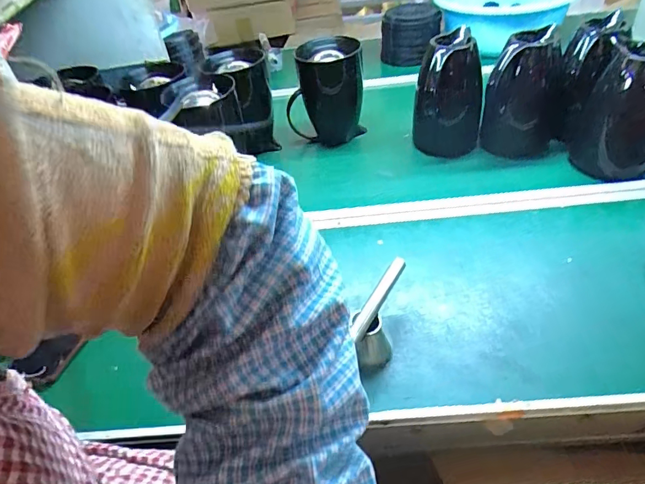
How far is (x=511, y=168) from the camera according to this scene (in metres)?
0.831

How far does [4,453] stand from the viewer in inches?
7.61

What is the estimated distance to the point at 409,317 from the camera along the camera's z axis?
0.585m

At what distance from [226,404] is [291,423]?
32 millimetres

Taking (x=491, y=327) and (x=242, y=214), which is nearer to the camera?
(x=242, y=214)

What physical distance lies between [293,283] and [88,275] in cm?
8.8

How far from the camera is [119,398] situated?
573 millimetres

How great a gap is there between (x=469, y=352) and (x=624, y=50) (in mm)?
532

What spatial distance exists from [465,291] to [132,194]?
1.679 ft

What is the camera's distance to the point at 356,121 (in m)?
0.954

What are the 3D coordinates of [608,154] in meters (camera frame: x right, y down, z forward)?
(0.500, -0.153, 0.769)

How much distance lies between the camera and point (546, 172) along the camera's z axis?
821mm

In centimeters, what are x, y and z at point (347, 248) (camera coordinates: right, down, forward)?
(3.9, 1.0, 67.7)

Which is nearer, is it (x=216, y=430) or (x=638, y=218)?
(x=216, y=430)

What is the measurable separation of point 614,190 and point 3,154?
0.830 metres

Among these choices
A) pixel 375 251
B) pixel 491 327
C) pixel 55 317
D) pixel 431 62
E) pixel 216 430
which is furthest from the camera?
pixel 431 62

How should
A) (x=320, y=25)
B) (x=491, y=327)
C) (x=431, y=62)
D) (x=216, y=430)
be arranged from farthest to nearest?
(x=320, y=25)
(x=431, y=62)
(x=491, y=327)
(x=216, y=430)

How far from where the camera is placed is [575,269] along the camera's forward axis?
2.021 ft

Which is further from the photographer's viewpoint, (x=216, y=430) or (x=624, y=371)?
(x=624, y=371)

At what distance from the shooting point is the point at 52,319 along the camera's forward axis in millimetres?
177

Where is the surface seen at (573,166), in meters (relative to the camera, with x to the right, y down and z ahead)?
(0.463, -0.139, 0.813)

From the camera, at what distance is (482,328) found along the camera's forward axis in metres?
0.563

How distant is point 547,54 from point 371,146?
0.354 m
